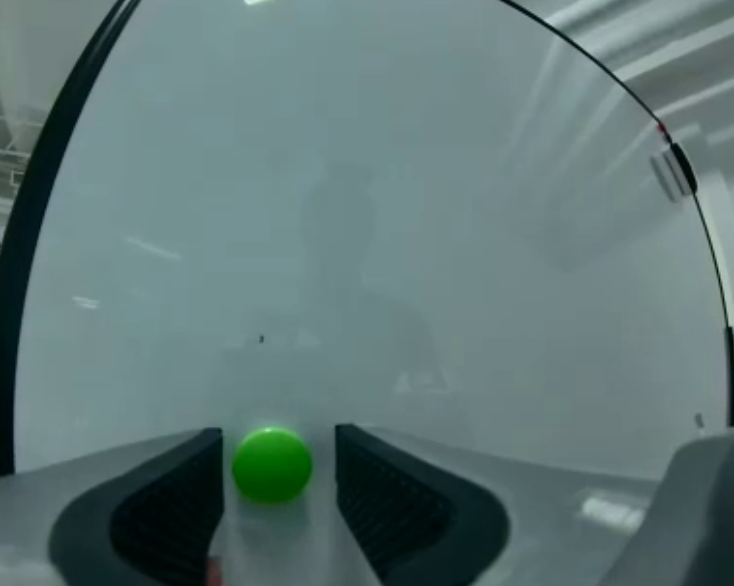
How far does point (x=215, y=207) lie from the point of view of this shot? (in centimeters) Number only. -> 11.1
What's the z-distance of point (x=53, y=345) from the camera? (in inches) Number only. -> 3.0
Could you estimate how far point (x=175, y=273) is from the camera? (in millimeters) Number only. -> 109
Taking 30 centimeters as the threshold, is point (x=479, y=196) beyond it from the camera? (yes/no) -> no
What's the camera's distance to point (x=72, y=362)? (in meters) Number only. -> 0.079
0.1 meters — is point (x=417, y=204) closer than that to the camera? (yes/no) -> no
